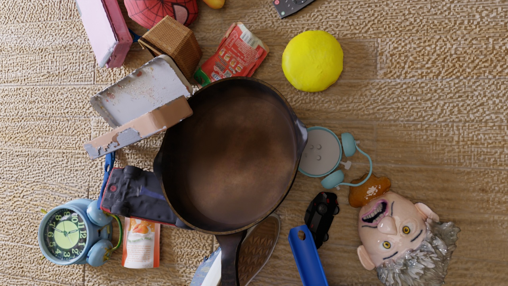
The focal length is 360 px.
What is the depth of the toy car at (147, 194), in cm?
59.7
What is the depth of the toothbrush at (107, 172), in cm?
63.6
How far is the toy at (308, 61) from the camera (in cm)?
55.0
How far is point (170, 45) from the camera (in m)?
0.547
